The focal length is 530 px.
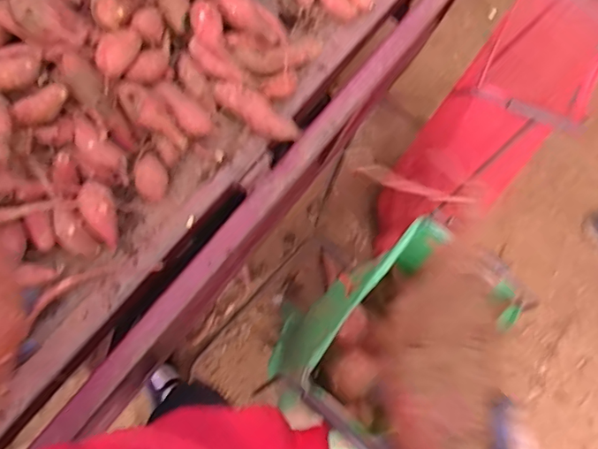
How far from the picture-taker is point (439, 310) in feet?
1.350

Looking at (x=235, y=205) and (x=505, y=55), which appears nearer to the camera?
(x=235, y=205)

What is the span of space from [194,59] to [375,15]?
1.167 feet

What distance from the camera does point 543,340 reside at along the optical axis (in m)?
1.529

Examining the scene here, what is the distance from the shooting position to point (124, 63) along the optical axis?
2.465 ft

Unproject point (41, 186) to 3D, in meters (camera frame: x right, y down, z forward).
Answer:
(-0.353, -0.052, 0.714)

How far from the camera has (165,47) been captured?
803mm

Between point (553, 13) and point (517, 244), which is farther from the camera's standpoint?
point (517, 244)

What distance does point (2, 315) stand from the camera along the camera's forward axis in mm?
400

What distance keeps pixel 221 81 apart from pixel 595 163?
1.436 meters

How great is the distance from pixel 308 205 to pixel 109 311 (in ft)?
2.859

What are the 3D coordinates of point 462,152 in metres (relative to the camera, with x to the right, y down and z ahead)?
(0.317, -0.140, 1.035)

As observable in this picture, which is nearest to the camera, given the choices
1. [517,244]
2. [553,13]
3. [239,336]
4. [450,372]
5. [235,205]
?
[450,372]

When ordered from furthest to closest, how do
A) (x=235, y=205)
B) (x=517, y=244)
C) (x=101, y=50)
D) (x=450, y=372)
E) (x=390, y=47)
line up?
(x=517, y=244) → (x=390, y=47) → (x=235, y=205) → (x=101, y=50) → (x=450, y=372)

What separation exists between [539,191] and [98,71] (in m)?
1.395

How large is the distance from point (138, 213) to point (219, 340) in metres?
0.681

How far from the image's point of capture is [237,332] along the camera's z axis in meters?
1.384

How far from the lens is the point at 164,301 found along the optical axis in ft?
2.518

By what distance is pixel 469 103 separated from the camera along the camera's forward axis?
0.950 m

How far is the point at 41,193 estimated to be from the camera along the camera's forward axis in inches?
28.01

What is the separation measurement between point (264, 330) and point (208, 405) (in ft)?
2.087

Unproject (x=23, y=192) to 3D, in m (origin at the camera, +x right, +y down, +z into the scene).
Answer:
(-0.373, -0.044, 0.702)

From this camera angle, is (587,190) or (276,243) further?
(587,190)
